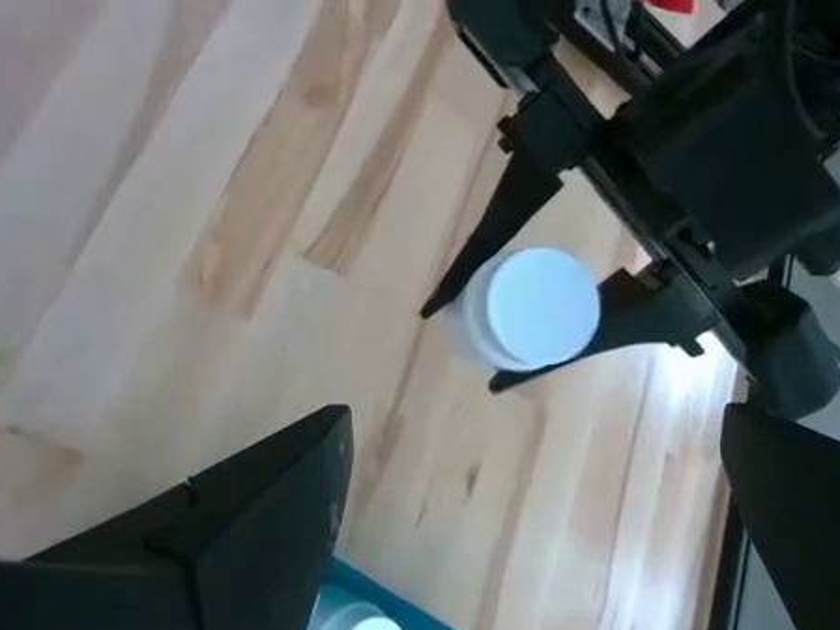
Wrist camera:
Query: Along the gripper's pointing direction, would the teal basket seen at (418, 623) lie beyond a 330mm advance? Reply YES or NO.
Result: NO
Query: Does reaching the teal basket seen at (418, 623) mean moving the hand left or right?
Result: left
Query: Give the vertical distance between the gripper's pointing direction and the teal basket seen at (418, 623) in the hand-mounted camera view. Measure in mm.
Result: down by 198
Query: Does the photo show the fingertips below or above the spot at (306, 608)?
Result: above
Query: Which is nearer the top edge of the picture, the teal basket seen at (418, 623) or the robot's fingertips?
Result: the robot's fingertips
